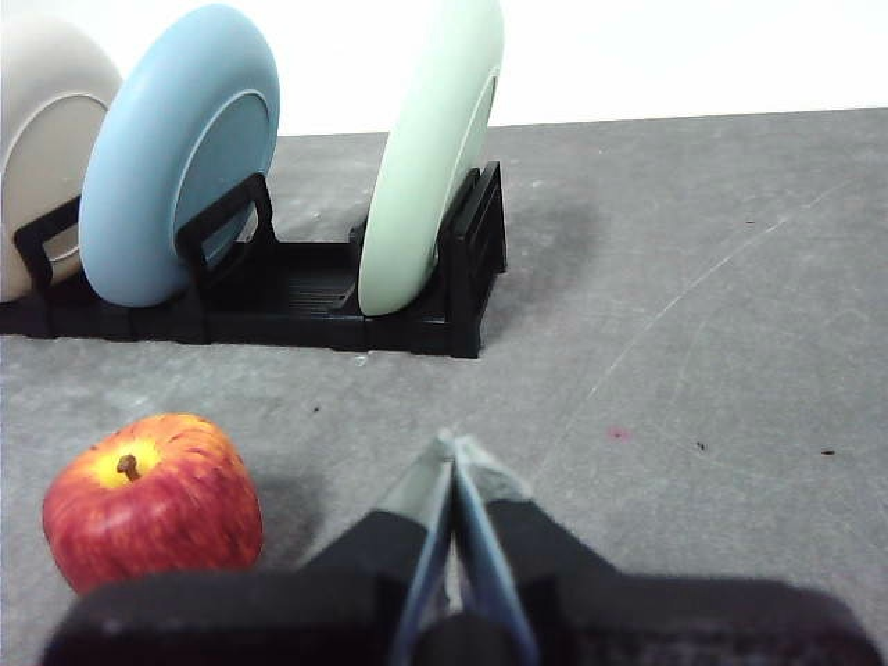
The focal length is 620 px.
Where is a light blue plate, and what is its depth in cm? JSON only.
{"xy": [189, 125], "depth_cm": 33.4}
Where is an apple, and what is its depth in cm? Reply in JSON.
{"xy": [158, 498], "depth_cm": 21.4}
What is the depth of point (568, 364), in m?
0.353
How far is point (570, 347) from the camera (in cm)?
36.5
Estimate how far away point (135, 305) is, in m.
0.395
